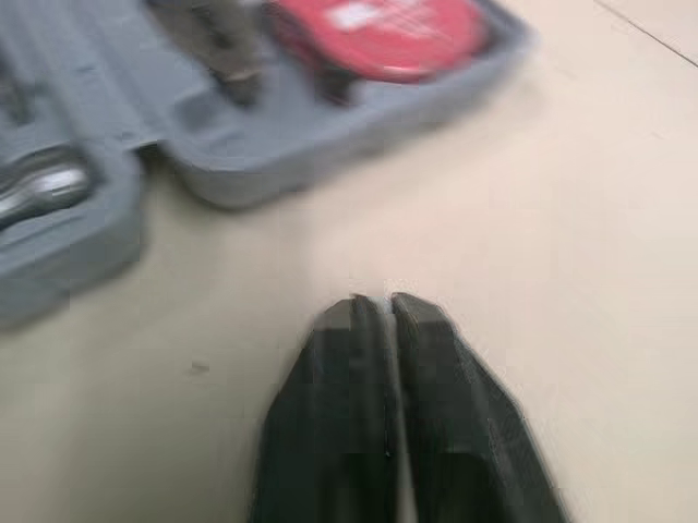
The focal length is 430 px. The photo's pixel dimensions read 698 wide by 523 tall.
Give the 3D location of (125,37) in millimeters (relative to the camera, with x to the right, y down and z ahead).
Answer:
(-68, -68, 128)

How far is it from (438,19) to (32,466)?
0.528ft

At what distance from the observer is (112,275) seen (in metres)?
0.105

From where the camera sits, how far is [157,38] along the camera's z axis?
0.427 feet

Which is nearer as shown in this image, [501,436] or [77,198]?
[501,436]

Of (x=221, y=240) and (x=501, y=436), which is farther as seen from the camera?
(x=221, y=240)

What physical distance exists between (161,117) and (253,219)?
3.6 centimetres

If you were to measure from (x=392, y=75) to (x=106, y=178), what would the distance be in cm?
8.1

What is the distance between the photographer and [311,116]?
0.130m

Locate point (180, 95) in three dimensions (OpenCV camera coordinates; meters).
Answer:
(-0.048, -0.047, 0.121)

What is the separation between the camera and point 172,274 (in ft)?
0.352

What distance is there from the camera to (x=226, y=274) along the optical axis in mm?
109

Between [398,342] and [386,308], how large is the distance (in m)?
0.021

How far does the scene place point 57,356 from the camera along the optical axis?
9.4 centimetres

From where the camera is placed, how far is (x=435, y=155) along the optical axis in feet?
0.455

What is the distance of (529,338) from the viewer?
0.108 metres

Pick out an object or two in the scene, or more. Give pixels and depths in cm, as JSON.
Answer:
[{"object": "red tape measure", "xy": [382, 27], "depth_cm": 13.2}]
